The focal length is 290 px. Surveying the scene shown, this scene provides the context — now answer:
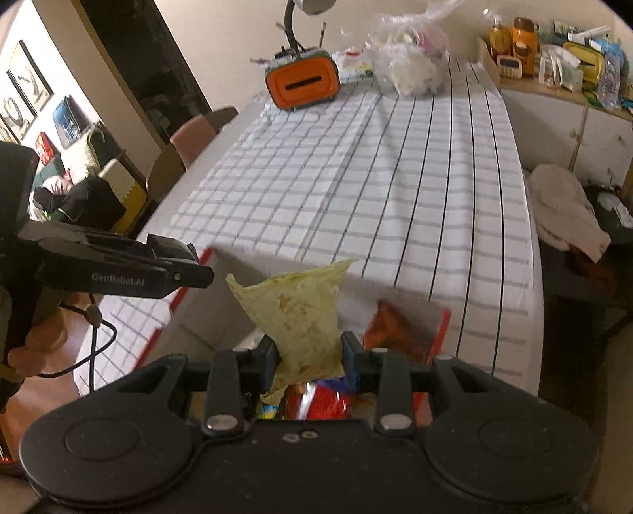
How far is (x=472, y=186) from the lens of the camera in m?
0.409

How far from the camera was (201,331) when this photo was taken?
1.153 feet

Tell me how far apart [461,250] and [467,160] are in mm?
207

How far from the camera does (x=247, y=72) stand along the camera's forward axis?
1061mm

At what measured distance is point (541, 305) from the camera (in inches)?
10.93

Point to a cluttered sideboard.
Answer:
[554,51]

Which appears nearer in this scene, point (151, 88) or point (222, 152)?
point (222, 152)

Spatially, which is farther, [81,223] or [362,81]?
[81,223]

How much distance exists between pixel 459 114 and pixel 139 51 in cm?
328.3

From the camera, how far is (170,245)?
0.226 m

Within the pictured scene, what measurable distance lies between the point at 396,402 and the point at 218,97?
1.541 metres

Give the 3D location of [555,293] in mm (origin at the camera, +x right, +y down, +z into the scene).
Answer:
(609, 63, 551)

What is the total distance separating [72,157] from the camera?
159.9 centimetres

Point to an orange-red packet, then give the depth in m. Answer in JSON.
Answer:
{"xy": [391, 328], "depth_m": 0.254}

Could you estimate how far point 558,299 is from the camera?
0.542m

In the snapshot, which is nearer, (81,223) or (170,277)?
(170,277)

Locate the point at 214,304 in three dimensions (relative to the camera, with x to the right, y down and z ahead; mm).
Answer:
(-126, 46, 363)

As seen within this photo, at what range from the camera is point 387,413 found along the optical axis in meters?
0.061

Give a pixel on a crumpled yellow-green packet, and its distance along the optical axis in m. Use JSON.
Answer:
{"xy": [296, 312], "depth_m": 0.128}

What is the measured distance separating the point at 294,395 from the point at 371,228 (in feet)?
0.848
